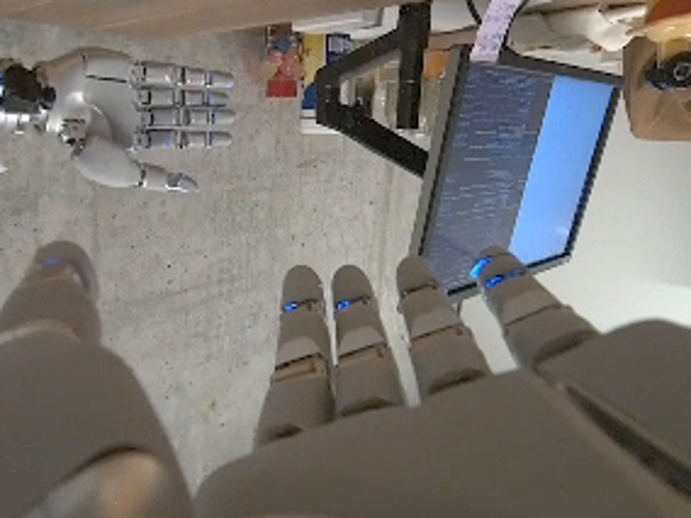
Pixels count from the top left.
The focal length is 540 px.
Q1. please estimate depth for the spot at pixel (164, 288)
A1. 1.187 m

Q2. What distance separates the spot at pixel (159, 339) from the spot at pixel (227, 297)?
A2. 0.230 m

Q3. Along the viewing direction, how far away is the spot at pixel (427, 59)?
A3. 1.134 m

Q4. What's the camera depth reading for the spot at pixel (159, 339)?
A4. 1.196 m

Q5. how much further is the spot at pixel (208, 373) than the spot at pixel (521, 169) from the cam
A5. 0.332 m

